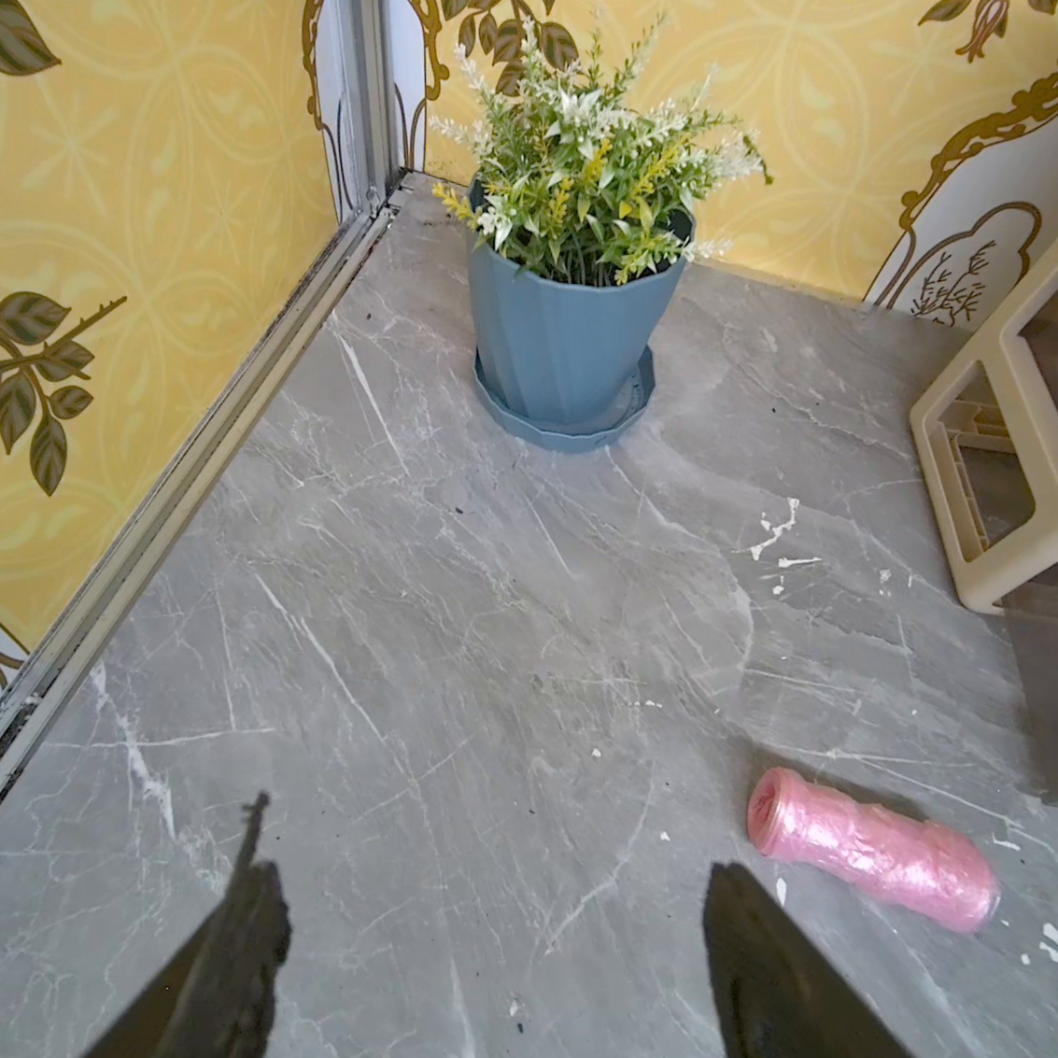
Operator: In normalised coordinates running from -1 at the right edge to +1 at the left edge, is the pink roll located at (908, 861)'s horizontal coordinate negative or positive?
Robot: negative
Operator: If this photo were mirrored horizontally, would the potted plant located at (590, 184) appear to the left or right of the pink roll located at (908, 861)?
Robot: right
